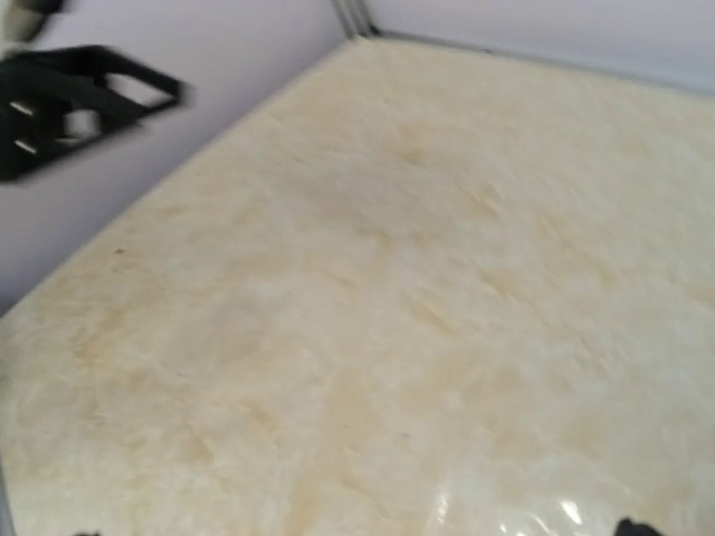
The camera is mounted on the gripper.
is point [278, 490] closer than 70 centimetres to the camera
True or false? true
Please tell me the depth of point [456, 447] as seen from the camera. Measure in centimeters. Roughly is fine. about 34 centimetres
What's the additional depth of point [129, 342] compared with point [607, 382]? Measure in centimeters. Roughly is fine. about 22 centimetres
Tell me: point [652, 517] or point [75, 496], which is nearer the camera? point [652, 517]
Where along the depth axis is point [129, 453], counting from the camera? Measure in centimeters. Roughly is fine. about 44 centimetres
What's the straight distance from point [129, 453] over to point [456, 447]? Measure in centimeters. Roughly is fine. about 27 centimetres
